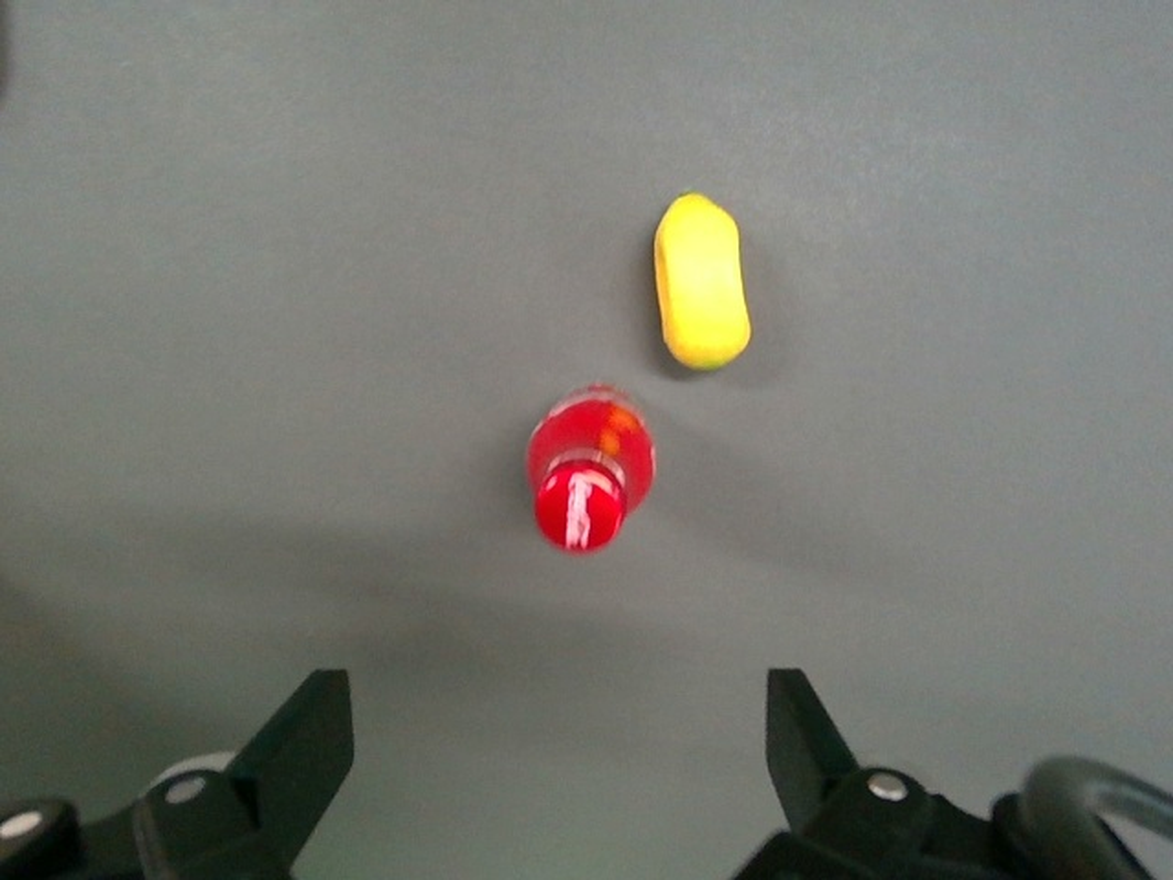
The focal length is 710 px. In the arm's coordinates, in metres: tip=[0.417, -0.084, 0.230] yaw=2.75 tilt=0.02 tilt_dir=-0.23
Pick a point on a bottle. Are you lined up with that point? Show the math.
Bottle: pixel (592, 450)
Spot straight below the gripper: (588, 480)
Offset right in the image ~ 0.008 m
Offset up in the image ~ 0.041 m
Image right, in the arm's axes = (cos(yaw), sin(yaw)) = (cos(2.75), sin(2.75)) = (-0.924, 0.382)
Image up, in the arm's axes = (-sin(yaw), cos(yaw)) = (-0.382, -0.924)
Move = offset right * image right + offset up * image up = 0.008 * (-0.924, 0.382) + 0.041 * (-0.382, -0.924) = (-0.023, -0.035) m
Target = tip + move = (0.417, -0.084) + (-0.023, -0.035) = (0.394, -0.119) m
Length of the move = sqrt((-0.023)**2 + (-0.035)**2) = 0.042 m
Lined up (within 0.02 m)? 0.042 >= 0.02, so no
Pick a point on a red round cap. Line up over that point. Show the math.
Red round cap: pixel (580, 505)
Spot straight below the gripper: (588, 480)
Offset right in the image ~ 0.005 m
Offset up in the image ~ 0.028 m (measured in the arm's xy plane; from this camera angle, the point appears below the landing spot)
Image right, in the arm's axes = (cos(yaw), sin(yaw)) = (cos(2.75), sin(2.75)) = (-0.924, 0.382)
Image up, in the arm's axes = (-sin(yaw), cos(yaw)) = (-0.382, -0.924)
Move = offset right * image right + offset up * image up = 0.005 * (-0.924, 0.382) + 0.028 * (-0.382, -0.924) = (-0.015, -0.024) m
Target = tip + move = (0.417, -0.084) + (-0.015, -0.024) = (0.402, -0.108) m
Length of the move = sqrt((-0.015)**2 + (-0.024)**2) = 0.028 m
Lined up before the move (within 0.02 m)? 0.028 >= 0.02, so no
